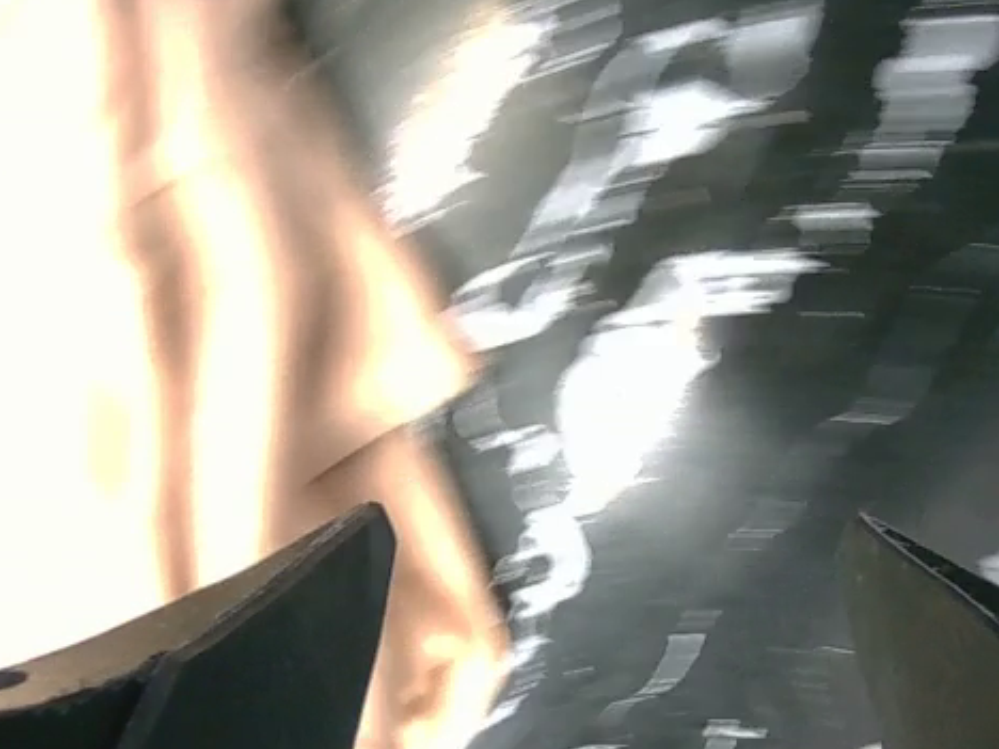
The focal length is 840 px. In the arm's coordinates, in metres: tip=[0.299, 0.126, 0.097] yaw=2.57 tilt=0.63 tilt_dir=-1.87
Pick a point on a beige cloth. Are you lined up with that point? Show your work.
Beige cloth: pixel (188, 348)
Going straight down, the gripper lands at: (669, 412)
Offset right in the picture ≈ -0.116 m
Offset up in the picture ≈ 0.022 m
Picture right, in the arm's axes = (cos(yaw), sin(yaw)) = (cos(2.57), sin(2.57)) = (-0.841, 0.541)
Picture up, in the arm's axes = (-sin(yaw), cos(yaw)) = (-0.541, -0.841)
Move = offset right · picture right + offset up · picture up = -0.116 · (-0.841, 0.541) + 0.022 · (-0.541, -0.841) = (0.086, -0.081) m
Target = tip + move = (0.299, 0.126) + (0.086, -0.081) = (0.385, 0.045) m
Length of the move = √(0.086² + (-0.081)²) = 0.118 m
Lined up (within 0.02 m)? 0.118 ≥ 0.02, so no
